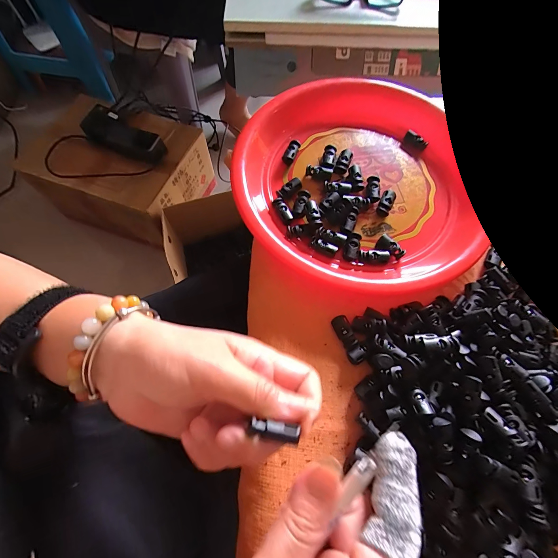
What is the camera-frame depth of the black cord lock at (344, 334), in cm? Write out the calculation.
Edges: (335, 316), (353, 346)
Actual size across the line of sight: about 2.9 cm
Apparent size = sqrt((353 - 335)^2 + (346 - 316)^2) = 35 px
Focal length: about 290 px
Depth = focal length * actual size / apparent size = 290 * 2.9 / 35 = 24.0 cm
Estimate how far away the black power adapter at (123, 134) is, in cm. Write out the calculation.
Edges: (85, 117), (162, 159)
Actual size across the line of sight: about 21.4 cm
Apparent size = sqrt((162 - 85)^2 + (159 - 117)^2) = 88 px
Depth = focal length * actual size / apparent size = 290 * 21.4 / 88 = 70.5 cm
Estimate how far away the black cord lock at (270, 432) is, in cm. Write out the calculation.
Edges: (247, 426), (300, 435)
Actual size across the line of sight: about 2.8 cm
Apparent size = sqrt((300 - 247)^2 + (435 - 426)^2) = 54 px
Depth = focal length * actual size / apparent size = 290 * 2.8 / 54 = 15.0 cm
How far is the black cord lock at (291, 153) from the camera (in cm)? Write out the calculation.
Edges: (297, 140), (285, 164)
Actual size across the line of sight: about 2.9 cm
Apparent size = sqrt((297 - 285)^2 + (164 - 140)^2) = 27 px
Depth = focal length * actual size / apparent size = 290 * 2.9 / 27 = 31.1 cm
